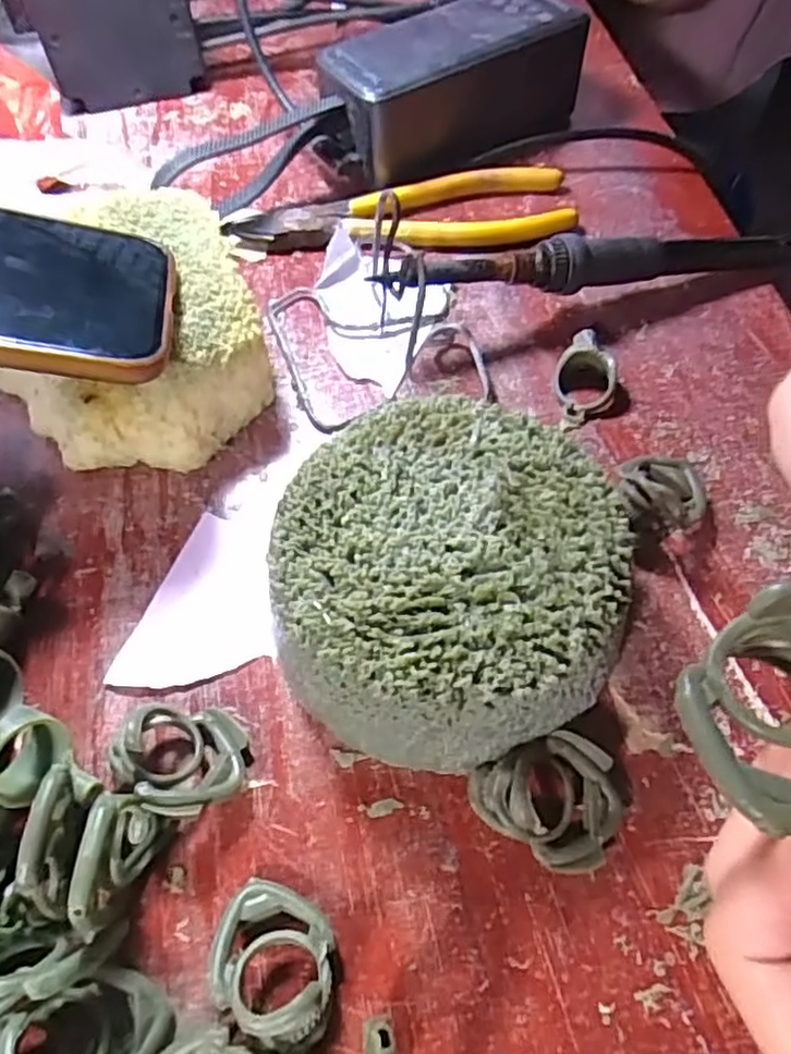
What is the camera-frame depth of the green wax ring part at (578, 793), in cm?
19.2
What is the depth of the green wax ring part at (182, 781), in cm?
20.1
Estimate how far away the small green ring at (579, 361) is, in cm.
27.6
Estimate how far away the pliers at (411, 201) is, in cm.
33.4
